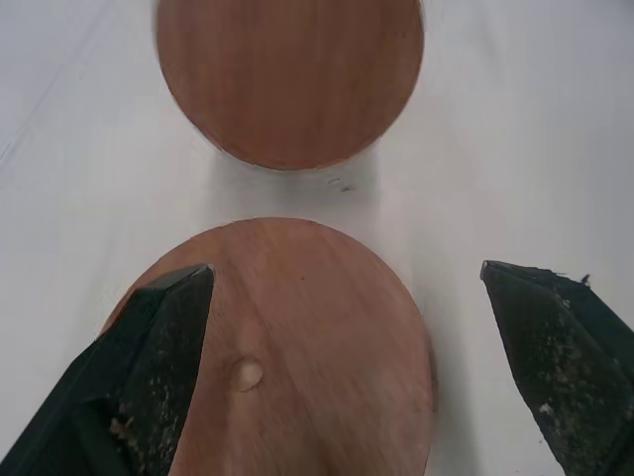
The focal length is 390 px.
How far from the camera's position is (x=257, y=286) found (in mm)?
158

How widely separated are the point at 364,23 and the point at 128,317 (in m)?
0.11

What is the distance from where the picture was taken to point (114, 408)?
5.6 cm

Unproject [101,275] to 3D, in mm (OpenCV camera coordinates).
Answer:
(-109, 18, 196)

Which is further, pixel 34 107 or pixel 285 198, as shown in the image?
pixel 34 107

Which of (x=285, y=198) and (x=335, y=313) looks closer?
(x=335, y=313)

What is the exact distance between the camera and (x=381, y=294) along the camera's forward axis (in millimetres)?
154

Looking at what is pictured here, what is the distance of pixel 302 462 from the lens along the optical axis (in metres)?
0.13

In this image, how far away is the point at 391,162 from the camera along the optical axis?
20.3cm

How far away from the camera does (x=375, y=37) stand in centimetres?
12.9

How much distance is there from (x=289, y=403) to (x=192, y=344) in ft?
0.20

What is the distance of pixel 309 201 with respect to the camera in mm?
198

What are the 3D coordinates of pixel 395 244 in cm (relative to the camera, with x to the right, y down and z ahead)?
(3.6, 0.2, 17.9)

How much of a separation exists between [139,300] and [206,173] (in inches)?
6.20

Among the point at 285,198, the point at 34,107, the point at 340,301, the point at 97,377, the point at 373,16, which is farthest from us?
the point at 34,107

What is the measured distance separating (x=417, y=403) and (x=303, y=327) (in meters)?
0.05

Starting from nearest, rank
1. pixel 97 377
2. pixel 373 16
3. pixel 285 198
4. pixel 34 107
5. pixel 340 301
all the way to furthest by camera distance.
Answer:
1. pixel 97 377
2. pixel 373 16
3. pixel 340 301
4. pixel 285 198
5. pixel 34 107

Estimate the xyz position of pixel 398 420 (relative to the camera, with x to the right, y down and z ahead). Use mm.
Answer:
(28, 61, 131)

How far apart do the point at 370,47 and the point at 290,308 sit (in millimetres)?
98

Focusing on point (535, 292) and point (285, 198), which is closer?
point (535, 292)

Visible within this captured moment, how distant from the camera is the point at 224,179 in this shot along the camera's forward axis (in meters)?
0.21

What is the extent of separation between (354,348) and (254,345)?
0.04 meters

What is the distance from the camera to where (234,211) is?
20.2 centimetres
